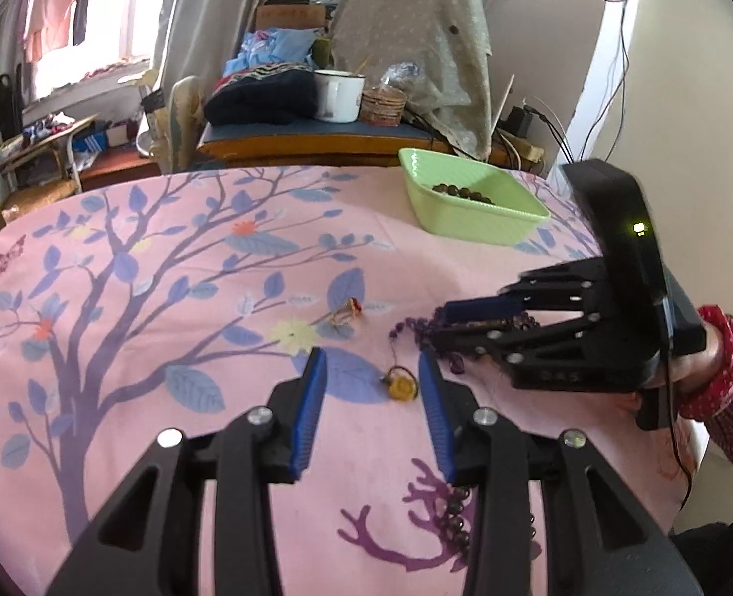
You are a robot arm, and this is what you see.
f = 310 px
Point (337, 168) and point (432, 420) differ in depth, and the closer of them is point (432, 420).
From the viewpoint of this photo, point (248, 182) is 13 inches away.
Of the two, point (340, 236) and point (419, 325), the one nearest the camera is point (419, 325).
